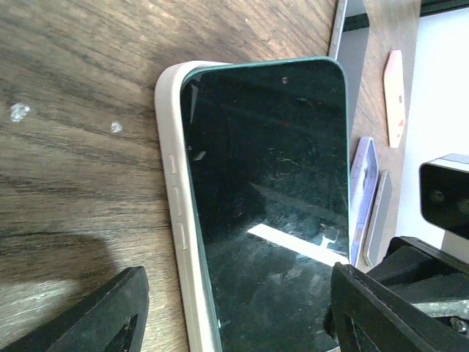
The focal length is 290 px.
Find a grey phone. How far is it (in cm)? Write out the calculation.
Location: (374, 238)
Endpoints: (368, 264), (388, 171)
Apparent size = sqrt((388 - 368)**2 + (264 - 171)**2) = 95 px
Physical size ~ 15.1 cm
Depth = focal length * physical size / apparent size = 290 * 15.1 / 95 = 46.1 cm
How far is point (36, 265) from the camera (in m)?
0.078
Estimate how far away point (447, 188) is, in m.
0.168
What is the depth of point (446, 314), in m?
0.140
